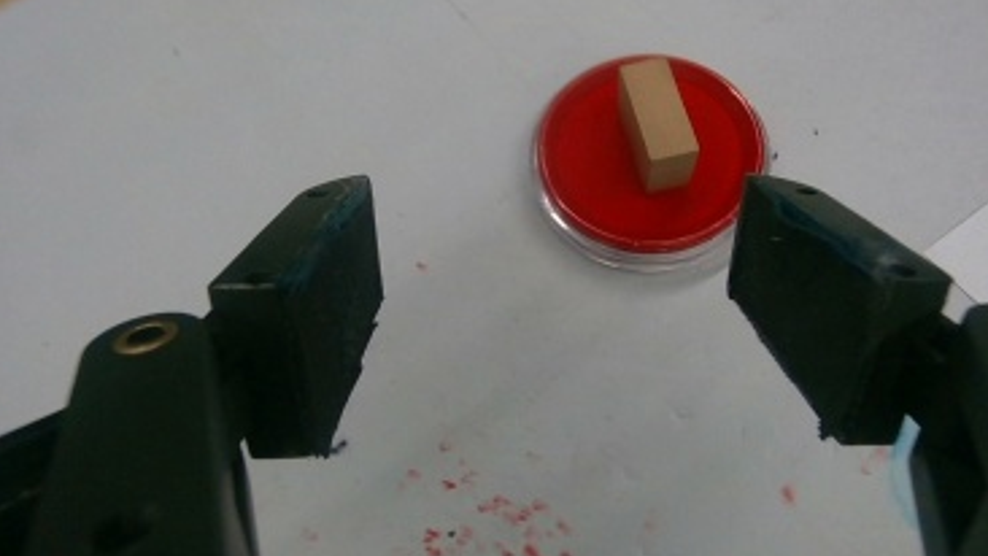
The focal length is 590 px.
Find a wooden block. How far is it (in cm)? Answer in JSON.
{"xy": [654, 120], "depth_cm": 17.6}
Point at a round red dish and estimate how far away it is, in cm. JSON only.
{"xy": [635, 222], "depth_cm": 18.9}
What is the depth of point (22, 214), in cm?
23.2
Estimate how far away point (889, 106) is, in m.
0.209
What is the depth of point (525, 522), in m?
0.173
